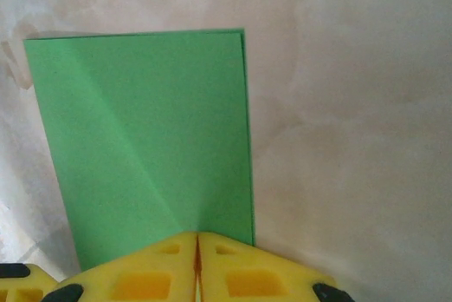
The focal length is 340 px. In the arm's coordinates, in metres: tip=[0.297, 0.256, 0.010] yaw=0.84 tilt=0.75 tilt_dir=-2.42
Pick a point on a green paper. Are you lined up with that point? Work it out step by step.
Green paper: pixel (144, 111)
Spot straight below the gripper: (202, 248)
Offset right in the image ≈ -0.020 m
Offset up in the image ≈ 0.036 m
Image right, in the arm's axes = (cos(yaw), sin(yaw)) = (cos(0.84), sin(0.84)) = (0.667, 0.745)
Image up, in the arm's axes = (-sin(yaw), cos(yaw)) = (-0.745, 0.667)
Move = offset right * image right + offset up * image up = -0.020 * (0.667, 0.745) + 0.036 * (-0.745, 0.667) = (-0.040, 0.009) m
Goal = tip + move = (0.297, 0.256) + (-0.040, 0.009) = (0.257, 0.265) m
Distance to move = sqrt((-0.040)^2 + 0.009^2) = 0.041 m
Lined up (within 0.02 m)? 0.041 >= 0.02, so no
